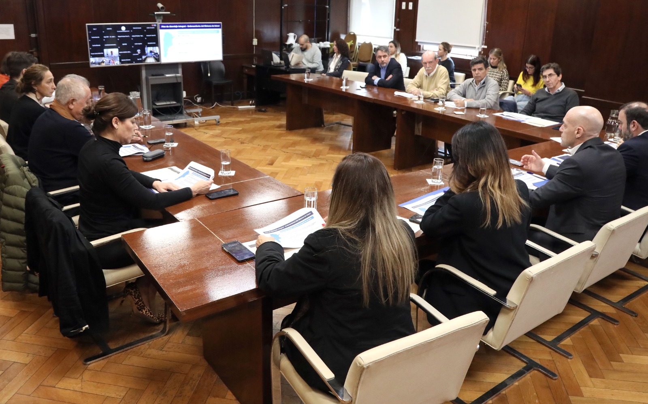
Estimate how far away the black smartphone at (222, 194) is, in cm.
288.9
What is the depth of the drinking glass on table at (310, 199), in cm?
264.1
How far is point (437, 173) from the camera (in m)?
3.125
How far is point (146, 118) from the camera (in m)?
4.195
